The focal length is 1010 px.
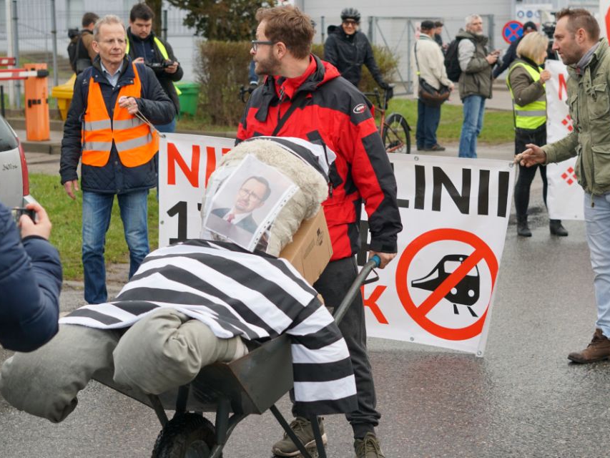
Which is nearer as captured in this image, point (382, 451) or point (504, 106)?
point (382, 451)

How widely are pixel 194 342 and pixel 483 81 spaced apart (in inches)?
429

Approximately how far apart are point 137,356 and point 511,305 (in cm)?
471

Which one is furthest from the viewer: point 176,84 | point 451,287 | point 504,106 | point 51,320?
point 504,106

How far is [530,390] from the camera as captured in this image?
18.0 ft

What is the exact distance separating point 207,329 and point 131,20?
7.00 meters

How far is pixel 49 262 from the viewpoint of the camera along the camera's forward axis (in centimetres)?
291

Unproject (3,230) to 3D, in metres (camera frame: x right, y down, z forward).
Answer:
(-0.77, 0.00, 2.59)

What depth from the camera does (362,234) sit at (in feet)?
20.6

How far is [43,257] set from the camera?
289 cm

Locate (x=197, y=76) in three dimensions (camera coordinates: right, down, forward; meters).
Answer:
(-1.90, -2.70, 17.93)

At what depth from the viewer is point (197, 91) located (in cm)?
1818

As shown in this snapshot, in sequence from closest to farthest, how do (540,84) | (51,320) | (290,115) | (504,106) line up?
(51,320) → (290,115) → (540,84) → (504,106)

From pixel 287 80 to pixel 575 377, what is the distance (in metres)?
2.54

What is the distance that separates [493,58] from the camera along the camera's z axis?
13.2 m

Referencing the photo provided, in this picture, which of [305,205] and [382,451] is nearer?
[305,205]

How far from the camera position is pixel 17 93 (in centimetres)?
1994

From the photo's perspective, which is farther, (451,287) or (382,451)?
(451,287)

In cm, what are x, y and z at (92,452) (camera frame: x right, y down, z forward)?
(-98, 103, 467)

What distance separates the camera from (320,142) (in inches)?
168

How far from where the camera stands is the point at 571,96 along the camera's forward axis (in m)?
5.89

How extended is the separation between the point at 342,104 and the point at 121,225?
19.1 ft

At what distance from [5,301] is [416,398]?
319 cm
